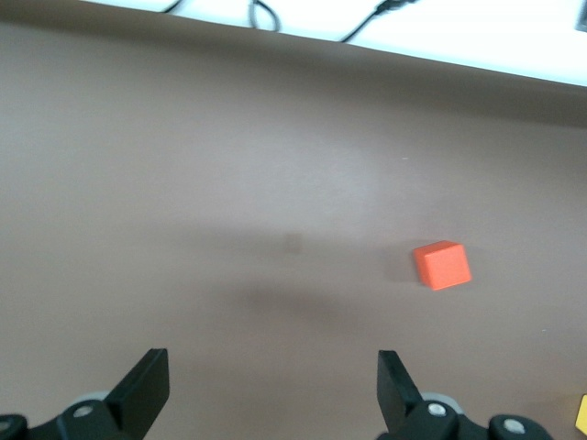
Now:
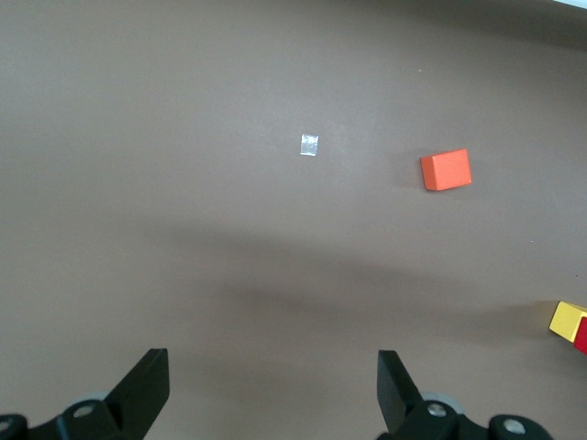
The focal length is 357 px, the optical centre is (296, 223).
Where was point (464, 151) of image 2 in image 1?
[460, 245]
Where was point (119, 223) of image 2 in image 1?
[97, 334]
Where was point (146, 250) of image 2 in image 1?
[126, 362]
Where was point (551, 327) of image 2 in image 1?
[577, 425]
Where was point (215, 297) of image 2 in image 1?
[202, 408]
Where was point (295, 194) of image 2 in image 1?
[282, 295]
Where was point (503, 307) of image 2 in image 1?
[519, 403]
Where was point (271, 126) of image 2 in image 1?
[252, 225]
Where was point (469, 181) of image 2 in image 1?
[467, 276]
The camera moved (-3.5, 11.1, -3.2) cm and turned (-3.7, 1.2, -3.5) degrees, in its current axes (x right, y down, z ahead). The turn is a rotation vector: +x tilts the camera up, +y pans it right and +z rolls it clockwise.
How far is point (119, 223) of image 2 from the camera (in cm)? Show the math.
Match in image 1: (97, 334)
Lens distortion: small
With the camera's turn undone = (97, 334) rotated by (3.7, -1.2, 3.5) degrees = (85, 298)
Parallax in y = 298 - 223 = 75 px
Pixels from centre = 298 - 223 = 75 px
Depth = (focal length × move down - pixels from centre × move ahead) / parallax = (357 × 11.1 - 75 × (-3.2)) / 75 = (3962.7 - (-240)) / 75 = 4202.7 / 75 = 56.0 cm
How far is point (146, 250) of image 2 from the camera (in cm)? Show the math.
Match in image 1: (126, 362)
Lens distortion: small
With the camera's turn undone = (126, 362) rotated by (3.7, -1.2, 3.5) degrees = (113, 327)
Parallax in y = 327 - 250 = 77 px
Pixels from centre = 327 - 223 = 104 px
Depth = (focal length × move down - pixels from centre × move ahead) / parallax = (357 × 11.1 - 104 × (-3.2)) / 77 = (3962.7 - (-332.8)) / 77 = 4295.5 / 77 = 55.8 cm
